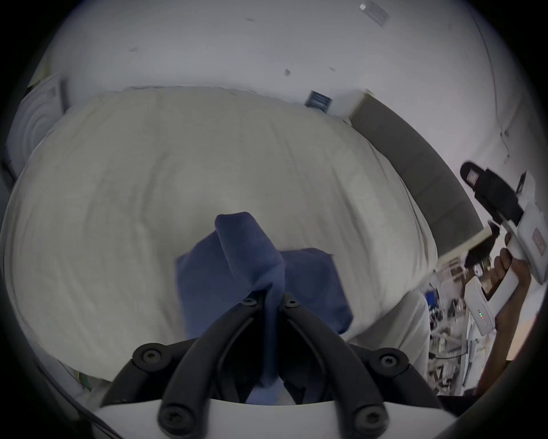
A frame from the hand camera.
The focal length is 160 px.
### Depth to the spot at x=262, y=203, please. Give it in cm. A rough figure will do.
33 cm

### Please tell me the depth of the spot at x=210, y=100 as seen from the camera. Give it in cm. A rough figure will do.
51 cm

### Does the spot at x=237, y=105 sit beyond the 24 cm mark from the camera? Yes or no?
yes

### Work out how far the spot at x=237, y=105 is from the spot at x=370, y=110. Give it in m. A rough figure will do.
0.90 m

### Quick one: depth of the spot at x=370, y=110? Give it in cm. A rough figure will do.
81 cm

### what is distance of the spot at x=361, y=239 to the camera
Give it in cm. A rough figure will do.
39 cm

